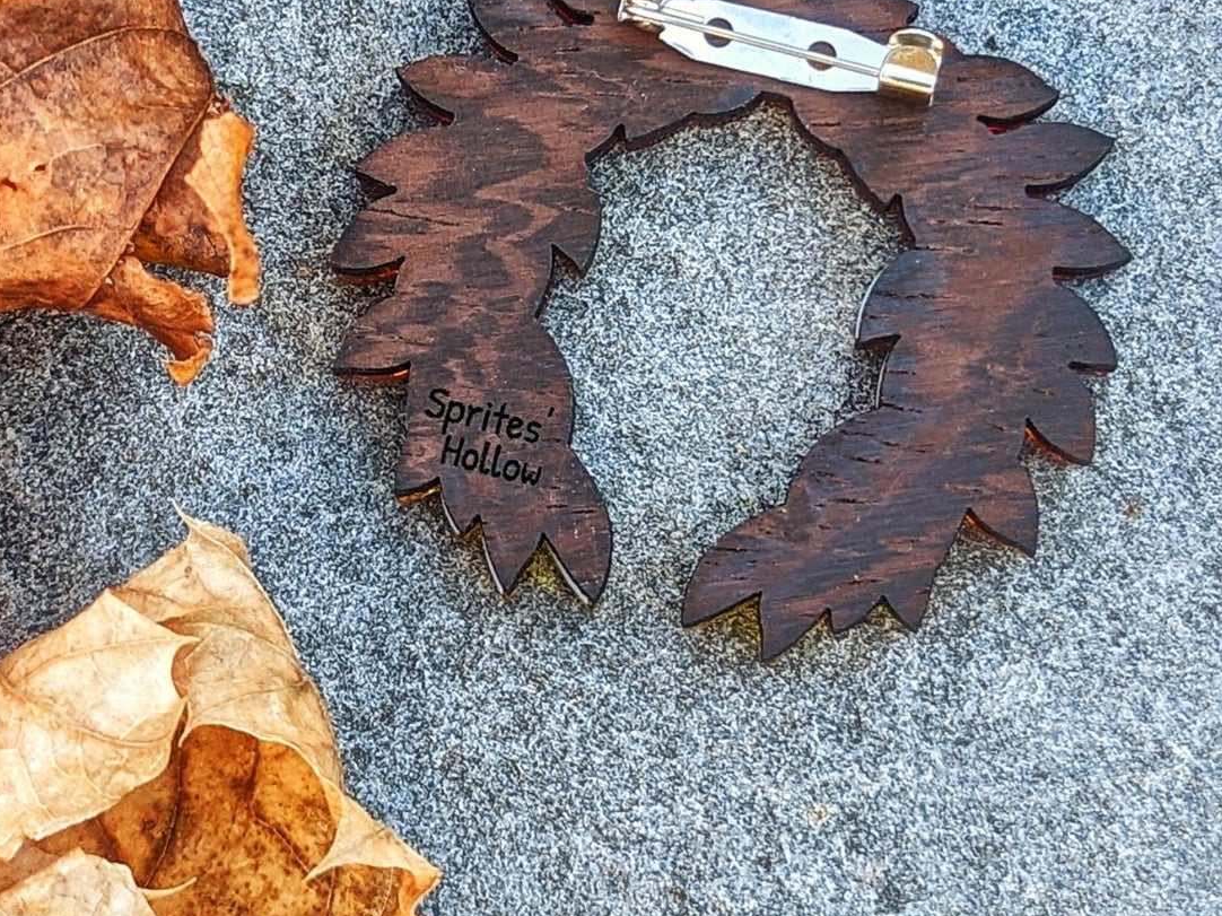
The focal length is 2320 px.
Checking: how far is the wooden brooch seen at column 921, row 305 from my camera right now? Approx. 19.8 cm
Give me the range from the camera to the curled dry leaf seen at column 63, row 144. Approx. 17.4 cm
